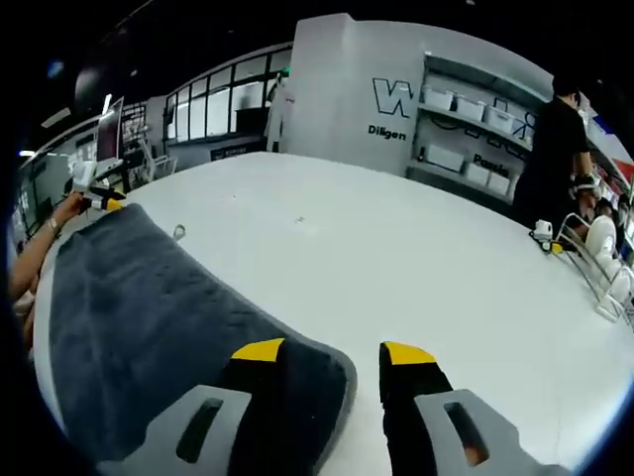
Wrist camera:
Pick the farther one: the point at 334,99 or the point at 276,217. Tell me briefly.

The point at 334,99 is more distant.

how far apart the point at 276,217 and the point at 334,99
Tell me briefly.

~2441 millimeters

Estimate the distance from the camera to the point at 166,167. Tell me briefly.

1783 millimeters or so.

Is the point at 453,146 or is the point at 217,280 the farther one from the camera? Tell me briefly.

The point at 453,146 is the farther one.

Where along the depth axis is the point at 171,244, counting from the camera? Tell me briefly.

Its depth is about 265 millimeters.

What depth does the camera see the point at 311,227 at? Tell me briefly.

Estimated at 360 millimeters.

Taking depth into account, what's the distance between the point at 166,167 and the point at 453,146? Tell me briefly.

I'd say 3277 millimeters.

